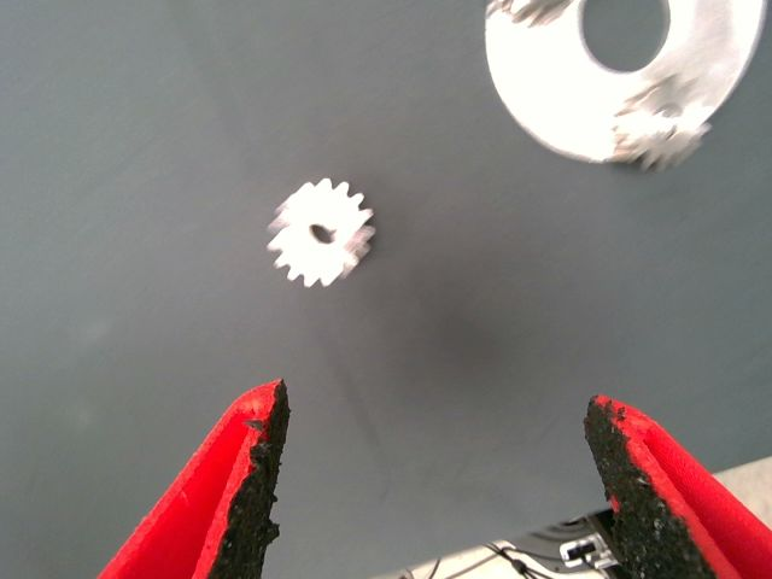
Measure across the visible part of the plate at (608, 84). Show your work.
Physical span ~ 13.1 cm
Edge pixels: (493, 84), (736, 84)
Span in the image = 736 - 493 = 243 px
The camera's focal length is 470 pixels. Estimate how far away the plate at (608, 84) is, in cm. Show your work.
Depth = focal length * physical span / span in the image = 470 * 13.1 / 243 = 25.3 cm
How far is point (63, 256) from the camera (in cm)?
28.9
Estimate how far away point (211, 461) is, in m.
0.073
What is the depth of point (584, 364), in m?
0.307
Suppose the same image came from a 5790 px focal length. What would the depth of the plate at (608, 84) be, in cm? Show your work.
Depth = focal length * physical span / span in the image = 5790 * 13.1 / 243 = 312.1 cm
